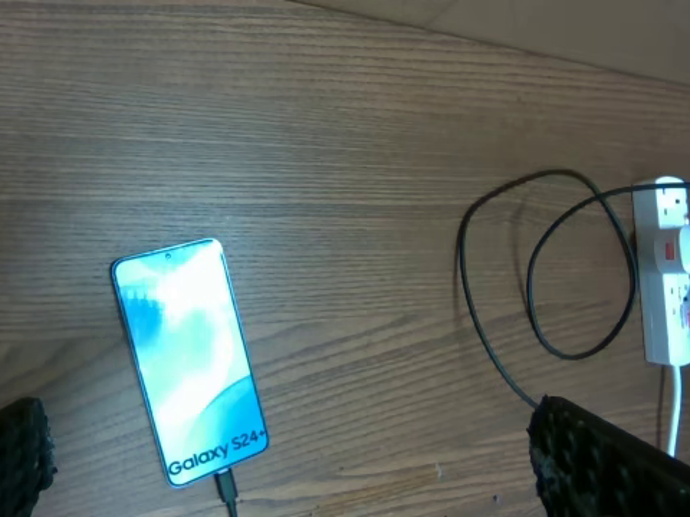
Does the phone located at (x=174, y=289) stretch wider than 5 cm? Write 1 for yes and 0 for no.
1
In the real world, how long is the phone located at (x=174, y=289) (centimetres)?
I'd say 16 cm.
